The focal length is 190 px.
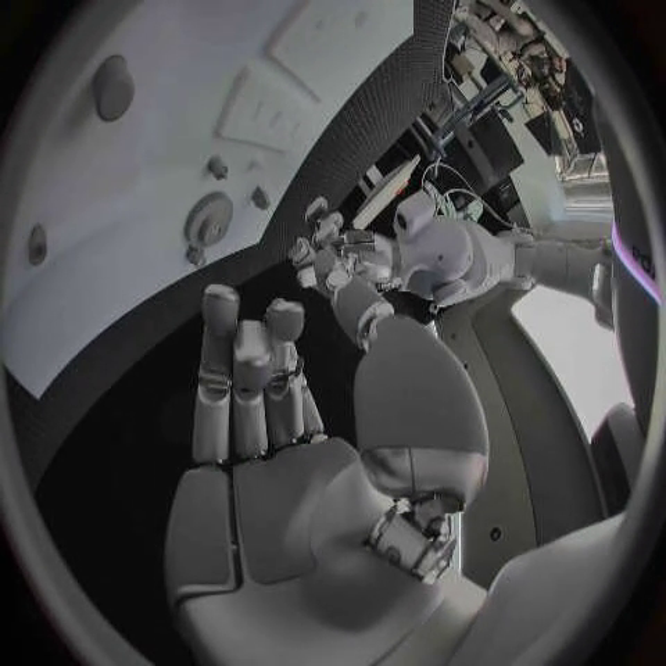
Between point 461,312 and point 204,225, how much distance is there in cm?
286.3

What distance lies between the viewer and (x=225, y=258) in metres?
0.28

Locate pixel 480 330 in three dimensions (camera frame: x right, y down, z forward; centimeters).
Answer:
(167.7, -1.7, 164.2)

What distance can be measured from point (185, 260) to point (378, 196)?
4.289 ft

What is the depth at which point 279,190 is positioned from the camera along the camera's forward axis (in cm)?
25.6

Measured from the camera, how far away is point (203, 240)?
0.17m

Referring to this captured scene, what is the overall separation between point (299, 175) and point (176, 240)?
0.21m

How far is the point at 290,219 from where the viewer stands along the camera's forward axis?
0.39m

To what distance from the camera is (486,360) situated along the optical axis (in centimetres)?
154.0

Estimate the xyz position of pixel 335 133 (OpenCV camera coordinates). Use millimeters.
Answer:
(12, -261, 239)

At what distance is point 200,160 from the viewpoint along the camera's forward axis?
10.9 centimetres

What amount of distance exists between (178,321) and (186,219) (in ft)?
0.60

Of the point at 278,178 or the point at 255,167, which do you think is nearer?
the point at 255,167

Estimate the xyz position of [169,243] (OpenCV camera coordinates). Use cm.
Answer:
(-16.4, -7.4, 14.3)

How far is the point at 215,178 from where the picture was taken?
12.7 centimetres

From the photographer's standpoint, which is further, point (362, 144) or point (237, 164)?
point (362, 144)

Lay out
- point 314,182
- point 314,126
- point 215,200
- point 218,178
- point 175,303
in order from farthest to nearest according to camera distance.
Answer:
point 314,182 → point 175,303 → point 314,126 → point 215,200 → point 218,178

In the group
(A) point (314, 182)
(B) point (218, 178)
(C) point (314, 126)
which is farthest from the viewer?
(A) point (314, 182)

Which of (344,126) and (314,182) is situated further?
(314,182)

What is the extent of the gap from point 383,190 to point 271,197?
1.19 meters

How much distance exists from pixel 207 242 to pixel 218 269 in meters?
0.13

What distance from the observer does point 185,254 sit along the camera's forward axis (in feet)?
0.58

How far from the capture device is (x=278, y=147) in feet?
0.55
